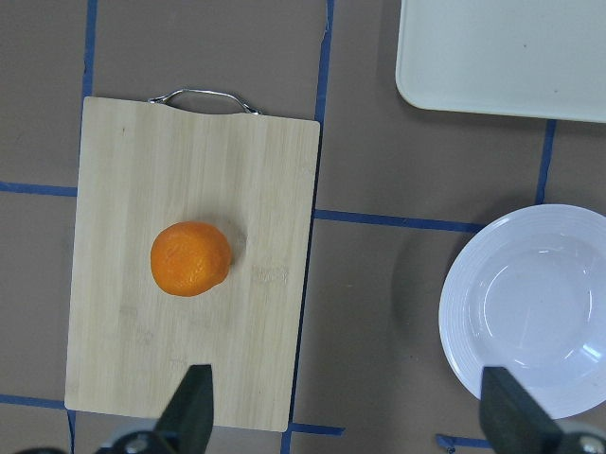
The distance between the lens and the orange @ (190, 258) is 0.406 m.
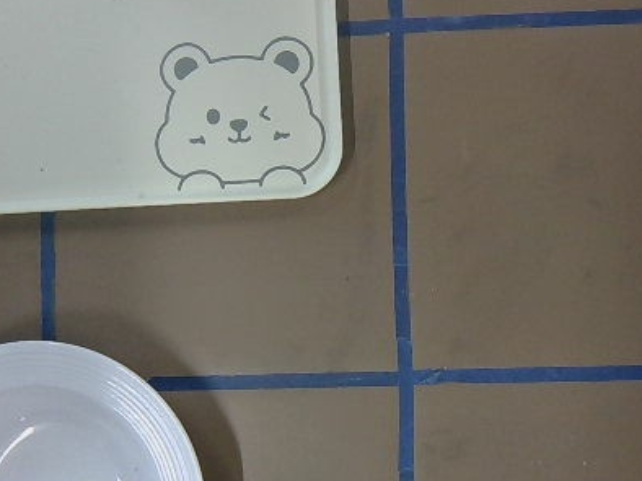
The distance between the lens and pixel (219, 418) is 0.518 m.
